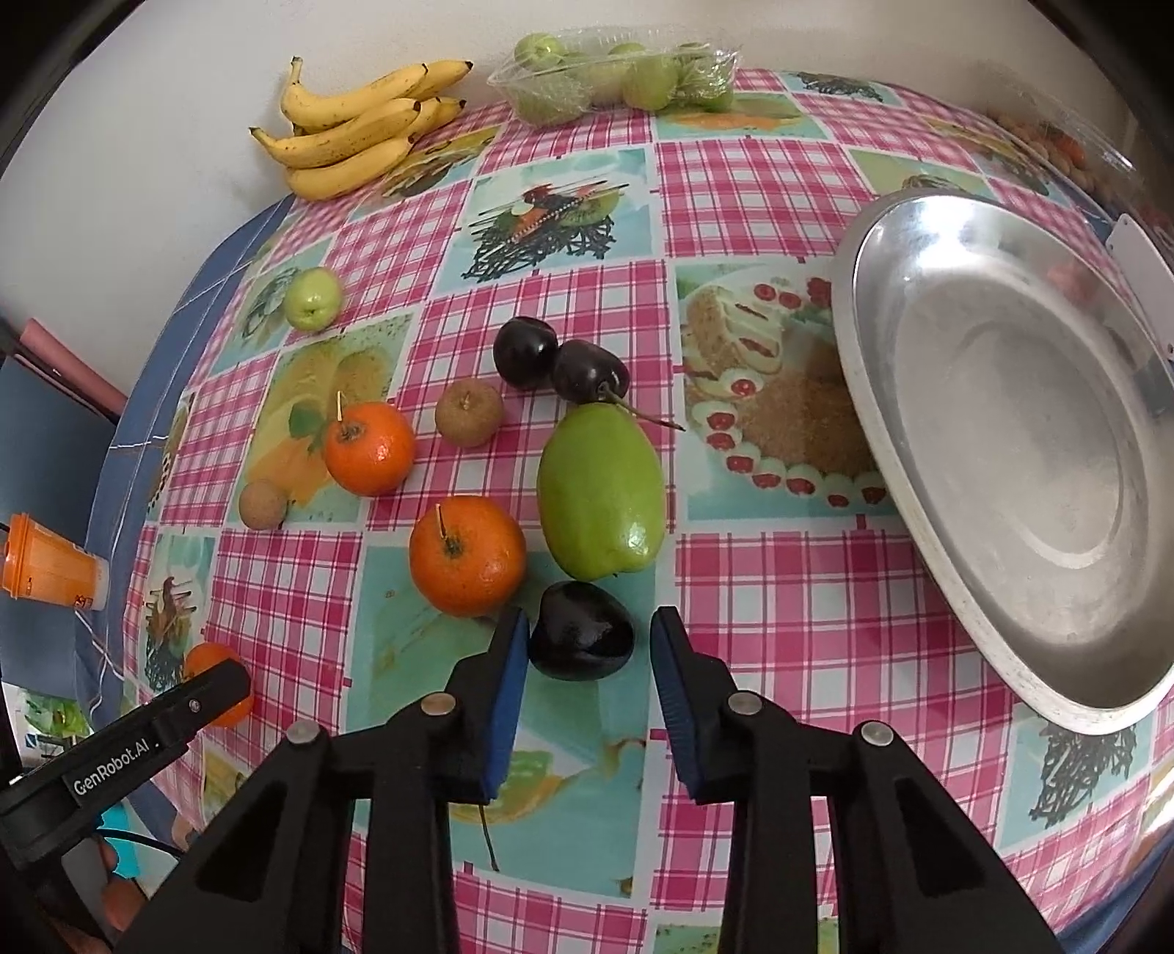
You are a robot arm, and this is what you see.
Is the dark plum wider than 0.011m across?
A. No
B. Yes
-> B.
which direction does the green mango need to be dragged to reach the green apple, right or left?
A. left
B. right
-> A.
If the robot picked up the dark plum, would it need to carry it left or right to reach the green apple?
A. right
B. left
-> B.
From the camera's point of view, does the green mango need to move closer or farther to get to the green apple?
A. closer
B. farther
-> B.
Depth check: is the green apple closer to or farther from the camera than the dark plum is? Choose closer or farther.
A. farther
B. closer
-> A.
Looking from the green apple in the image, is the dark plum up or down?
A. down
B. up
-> A.
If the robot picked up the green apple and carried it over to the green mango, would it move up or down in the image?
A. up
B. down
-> B.
